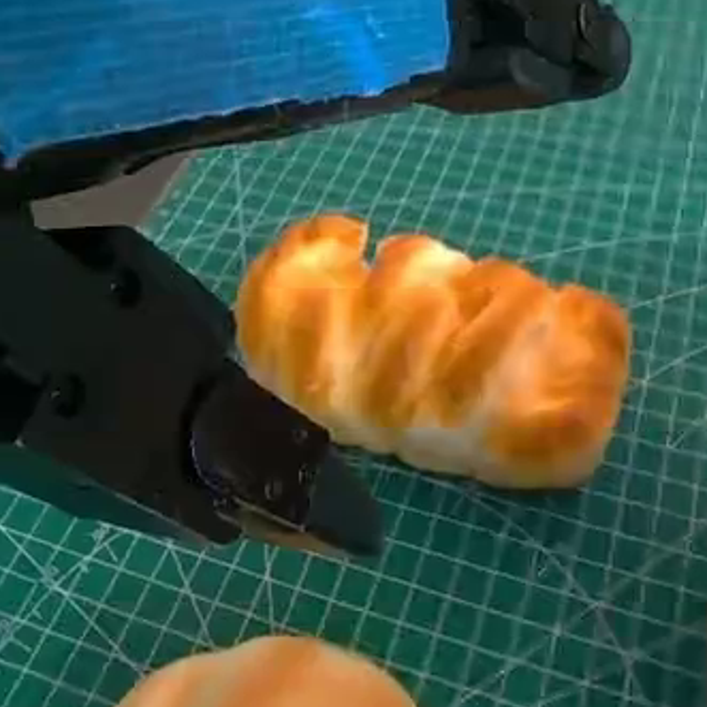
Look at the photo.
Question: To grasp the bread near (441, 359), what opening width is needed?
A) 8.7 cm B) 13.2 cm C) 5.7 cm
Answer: C

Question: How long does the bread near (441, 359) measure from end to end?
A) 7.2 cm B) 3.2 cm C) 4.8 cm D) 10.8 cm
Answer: D

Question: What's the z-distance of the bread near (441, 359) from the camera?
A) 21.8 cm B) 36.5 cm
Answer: A

